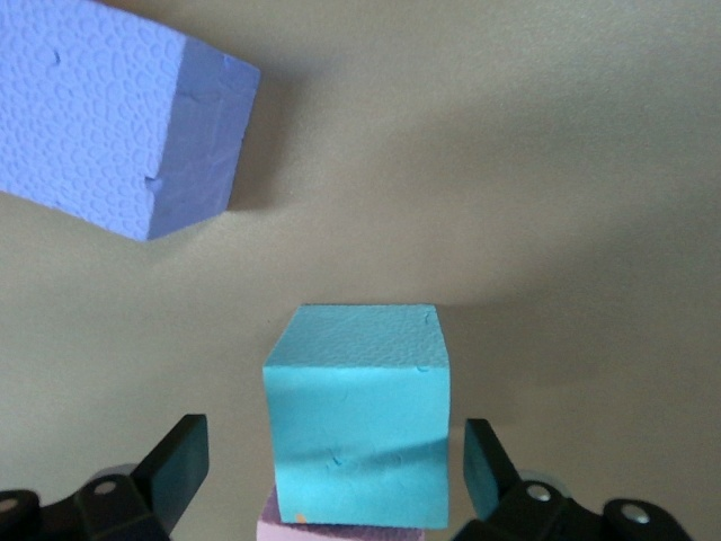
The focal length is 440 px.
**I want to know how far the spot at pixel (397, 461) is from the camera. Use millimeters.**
Around 140 millimeters.

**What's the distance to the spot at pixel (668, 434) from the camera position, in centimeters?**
19.5 centimeters.

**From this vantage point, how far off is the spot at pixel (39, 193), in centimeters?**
About 12.6 centimeters.

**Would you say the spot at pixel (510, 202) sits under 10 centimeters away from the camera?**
Nope.

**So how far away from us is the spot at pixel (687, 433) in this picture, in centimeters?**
19.4 centimeters from the camera.

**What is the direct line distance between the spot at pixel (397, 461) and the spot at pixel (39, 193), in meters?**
Estimated: 0.135 meters.

